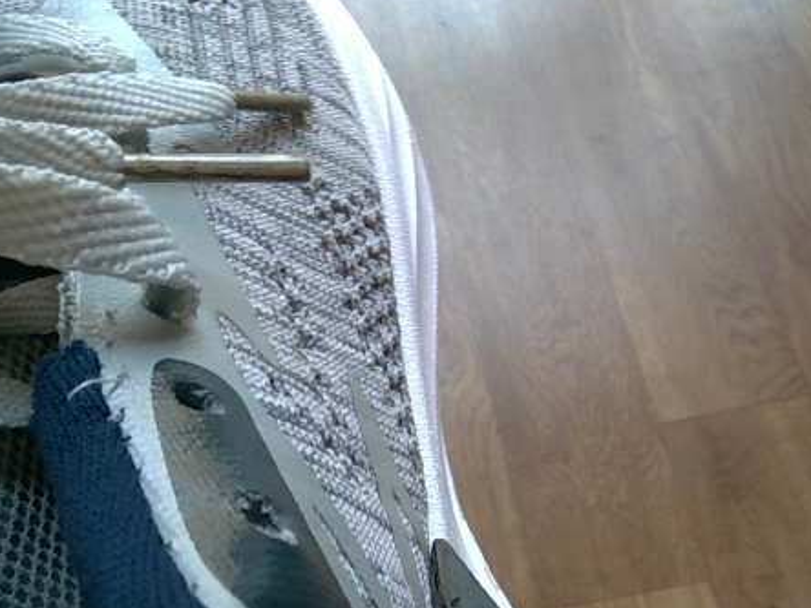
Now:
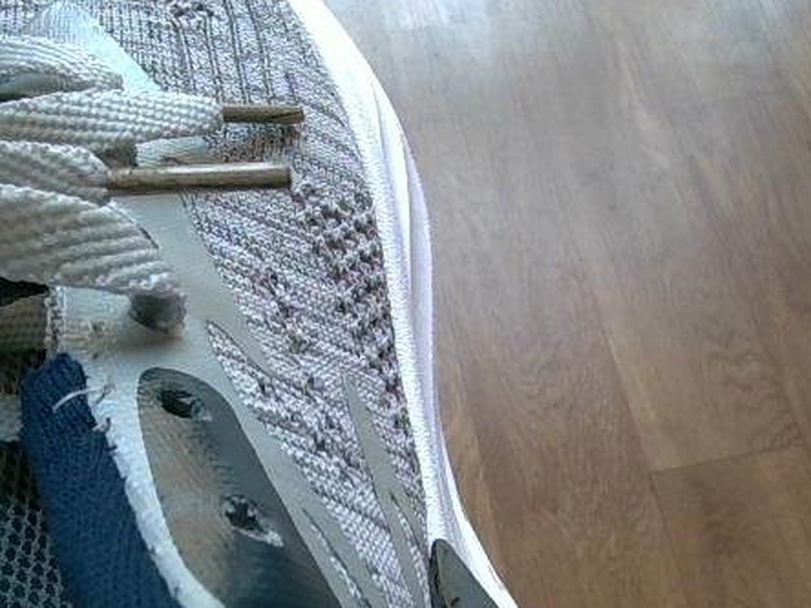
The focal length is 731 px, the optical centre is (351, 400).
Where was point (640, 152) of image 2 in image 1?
[645, 115]
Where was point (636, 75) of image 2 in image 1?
[641, 41]
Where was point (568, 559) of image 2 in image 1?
[581, 507]
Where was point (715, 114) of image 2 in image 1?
[719, 77]
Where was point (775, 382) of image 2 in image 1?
[781, 335]
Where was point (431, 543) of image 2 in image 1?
on the gripper
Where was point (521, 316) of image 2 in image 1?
[531, 275]
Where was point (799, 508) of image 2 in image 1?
[806, 456]
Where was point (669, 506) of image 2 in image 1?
[679, 455]
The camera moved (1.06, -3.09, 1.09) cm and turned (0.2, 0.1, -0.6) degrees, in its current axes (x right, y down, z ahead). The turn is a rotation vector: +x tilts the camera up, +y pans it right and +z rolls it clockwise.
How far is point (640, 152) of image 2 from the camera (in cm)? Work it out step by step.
Match in image 1: (645, 115)
Lens distortion: small
With the camera's turn undone = (645, 115) rotated by (-0.2, -0.1, 0.6) degrees = (646, 121)
Disparity in y = 121 - 152 = -31 px
Pixels from centre = 121 - 400 = -279 px
Depth = (focal length * move down - pixels from centre * move ahead) / disparity = (731 * (-3.09) - (-279) * 1.09) / (-31) = (-2258.79 - (-304.11)) / (-31) = -1954.68 / (-31) = 63.1 cm
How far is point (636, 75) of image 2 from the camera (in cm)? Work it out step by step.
Match in image 1: (641, 41)
Lens distortion: small
With the camera's turn undone = (641, 41) rotated by (-0.2, -0.1, 0.6) degrees = (643, 47)
Disparity in y = 47 - 75 = -28 px
Pixels from centre = 47 - 400 = -353 px
Depth = (focal length * move down - pixels from centre * move ahead) / disparity = (731 * (-3.09) - (-353) * 1.09) / (-28) = (-2258.79 - (-384.77)) / (-28) = -1874.02 / (-28) = 66.9 cm
